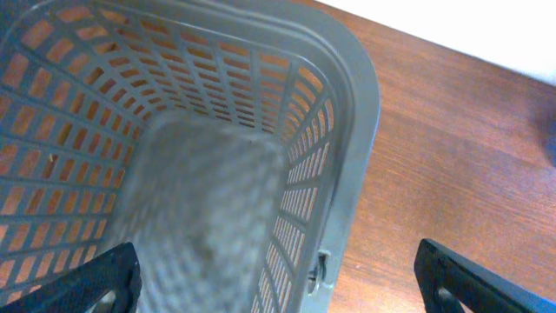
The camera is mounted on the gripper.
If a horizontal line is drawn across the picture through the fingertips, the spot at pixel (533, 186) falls above it.
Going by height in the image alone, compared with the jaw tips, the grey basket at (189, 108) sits higher.
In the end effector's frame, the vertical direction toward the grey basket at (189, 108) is down.
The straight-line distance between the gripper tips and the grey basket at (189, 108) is 14.4 inches.
